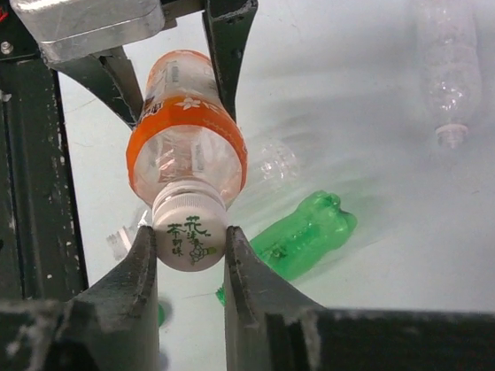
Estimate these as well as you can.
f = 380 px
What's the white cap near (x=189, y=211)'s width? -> About 27 mm, judging by the image.
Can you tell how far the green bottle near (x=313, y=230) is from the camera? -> It's about 379 mm away.
